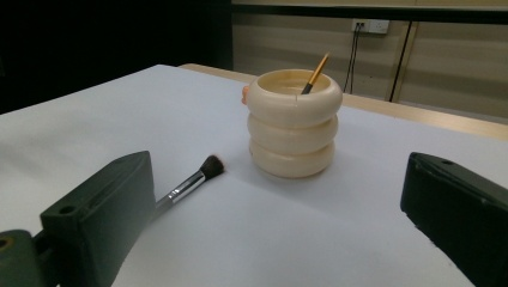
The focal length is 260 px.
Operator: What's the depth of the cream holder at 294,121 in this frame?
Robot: 25 cm
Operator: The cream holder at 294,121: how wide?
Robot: 9 cm
